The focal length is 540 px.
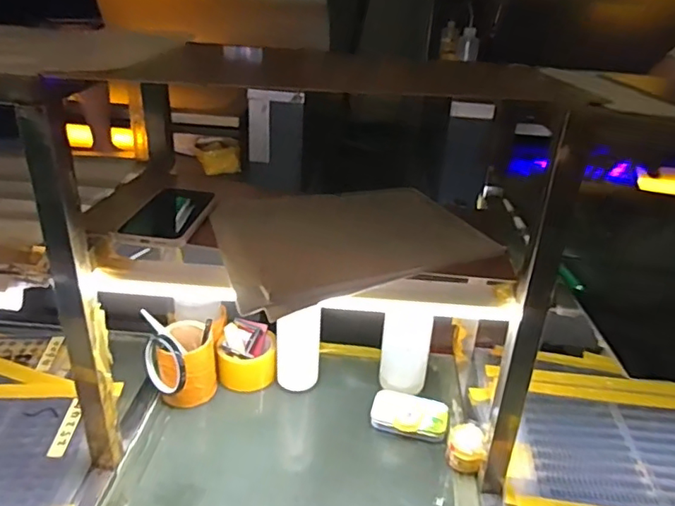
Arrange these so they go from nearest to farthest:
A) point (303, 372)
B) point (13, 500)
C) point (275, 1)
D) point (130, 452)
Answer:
point (13, 500)
point (130, 452)
point (303, 372)
point (275, 1)

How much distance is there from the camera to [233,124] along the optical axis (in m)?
1.617

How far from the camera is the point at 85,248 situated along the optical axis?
1.925 ft

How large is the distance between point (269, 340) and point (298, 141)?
0.904 metres

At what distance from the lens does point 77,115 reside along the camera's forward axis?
147.5 centimetres

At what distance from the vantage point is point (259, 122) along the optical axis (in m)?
1.626

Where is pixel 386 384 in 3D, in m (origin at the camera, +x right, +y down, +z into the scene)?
(0.080, 0.213, 0.876)

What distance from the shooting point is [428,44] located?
2415 mm

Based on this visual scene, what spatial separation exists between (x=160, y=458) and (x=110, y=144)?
110.2 centimetres

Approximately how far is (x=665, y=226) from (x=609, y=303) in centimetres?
19.8

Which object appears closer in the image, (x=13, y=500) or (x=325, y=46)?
(x=13, y=500)

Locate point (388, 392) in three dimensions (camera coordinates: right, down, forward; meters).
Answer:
(0.081, 0.218, 0.851)

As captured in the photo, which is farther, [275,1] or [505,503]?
[275,1]

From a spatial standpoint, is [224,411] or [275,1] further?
[275,1]

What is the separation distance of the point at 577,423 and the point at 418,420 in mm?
264

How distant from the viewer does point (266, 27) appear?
84.36 inches

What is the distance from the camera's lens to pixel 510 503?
0.704 meters

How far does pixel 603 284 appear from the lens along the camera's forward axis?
3.790ft

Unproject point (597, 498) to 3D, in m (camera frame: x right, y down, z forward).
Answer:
(0.348, 0.328, 0.719)

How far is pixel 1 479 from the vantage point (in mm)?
684

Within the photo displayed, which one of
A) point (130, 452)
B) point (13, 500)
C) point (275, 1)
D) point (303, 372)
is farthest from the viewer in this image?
point (275, 1)

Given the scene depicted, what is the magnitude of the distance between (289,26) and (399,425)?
6.027 feet

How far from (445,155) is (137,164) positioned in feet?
3.658
